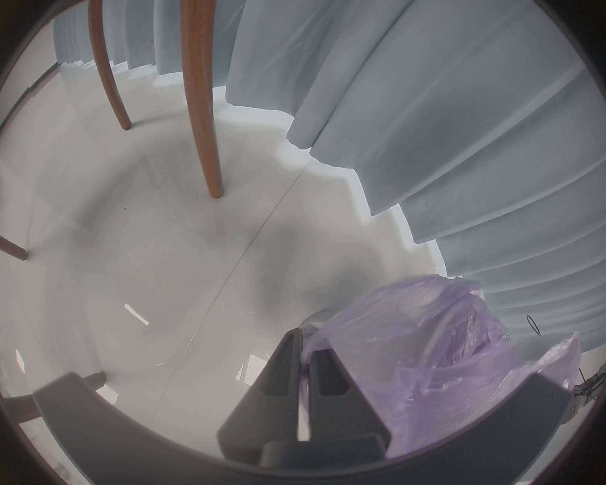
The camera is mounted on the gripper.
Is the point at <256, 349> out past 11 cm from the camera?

yep

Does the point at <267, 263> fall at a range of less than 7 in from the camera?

nope

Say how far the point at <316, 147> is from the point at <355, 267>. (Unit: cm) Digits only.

27.8

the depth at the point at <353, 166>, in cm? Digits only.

40.0

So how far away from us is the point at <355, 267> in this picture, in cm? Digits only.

35.8

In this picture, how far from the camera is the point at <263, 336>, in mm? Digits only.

257

